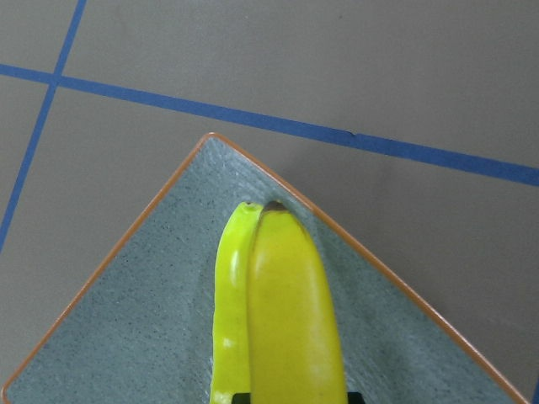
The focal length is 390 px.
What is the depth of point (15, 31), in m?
0.376
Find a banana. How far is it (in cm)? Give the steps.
Location: (295, 345)
Edges: (246, 305), (331, 301)
Span in pixels = sqrt((331 - 246)^2 + (305 - 301)^2) = 85 px
Real span: about 3.3 cm
Depth = focal length * real span / span in pixels = 390 * 3.3 / 85 = 15.1 cm
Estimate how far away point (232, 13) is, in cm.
30.0
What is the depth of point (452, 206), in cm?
23.1
